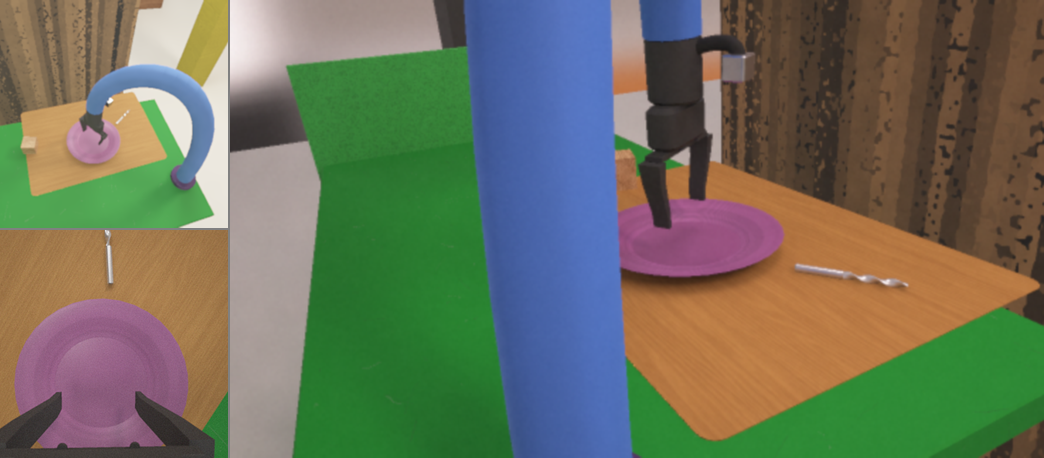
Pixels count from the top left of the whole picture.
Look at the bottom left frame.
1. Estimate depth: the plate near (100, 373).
It's about 17.2 cm away.
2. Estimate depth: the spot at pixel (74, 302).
It's about 16.8 cm away.
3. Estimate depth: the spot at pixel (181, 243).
It's about 17.7 cm away.
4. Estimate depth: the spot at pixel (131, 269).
It's about 17.2 cm away.
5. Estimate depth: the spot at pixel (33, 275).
It's about 16.1 cm away.
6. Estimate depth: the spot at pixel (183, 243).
It's about 17.7 cm away.
